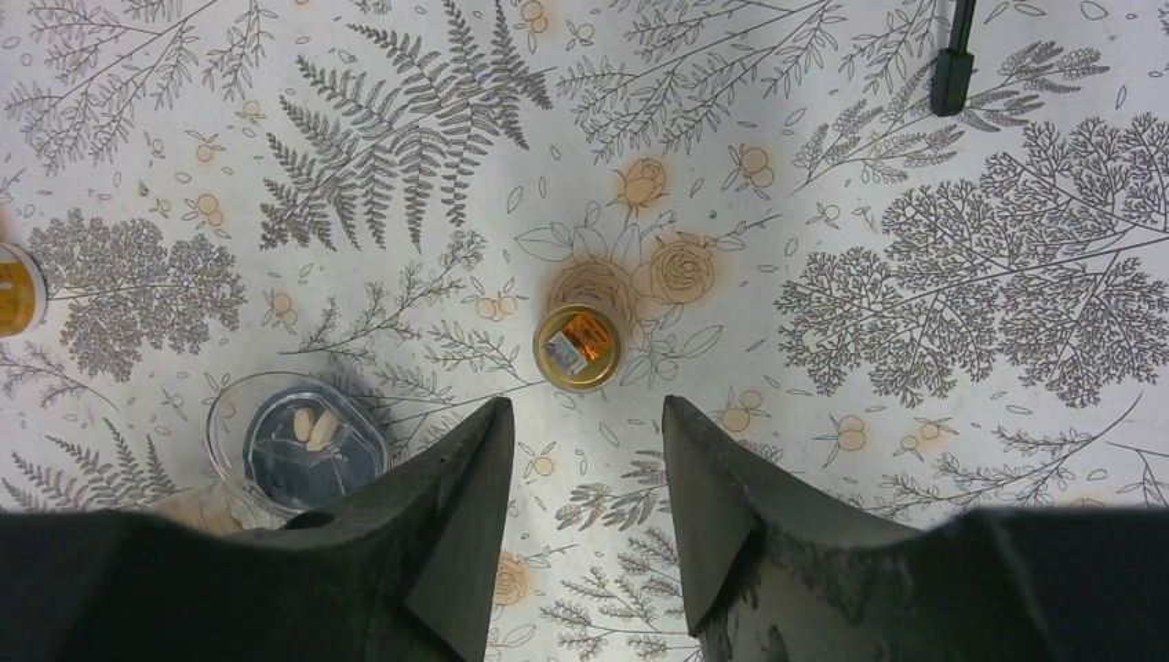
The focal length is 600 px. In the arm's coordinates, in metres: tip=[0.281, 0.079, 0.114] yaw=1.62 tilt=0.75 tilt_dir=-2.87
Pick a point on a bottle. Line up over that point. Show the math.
Bottle: at (22, 282)
Going straight down, the gripper lands at: (642, 341)
Offset right in the image: about -0.318 m
Offset up in the image: about 0.026 m
Image right, in the arm's axes = (cos(yaw), sin(yaw)) = (cos(1.62), sin(1.62)) = (-0.049, 0.999)
Image up, in the arm's axes = (-sin(yaw), cos(yaw)) = (-0.999, -0.049)
Move = offset right * image right + offset up * image up = -0.318 * (-0.049, 0.999) + 0.026 * (-0.999, -0.049) = (-0.010, -0.319) m
Target = tip + move = (0.281, 0.079) + (-0.010, -0.319) = (0.271, -0.240) m
Length of the move = sqrt((-0.010)^2 + (-0.319)^2) = 0.319 m
Lined up to begin with (within 0.02 m)? 0.319 >= 0.02, so no
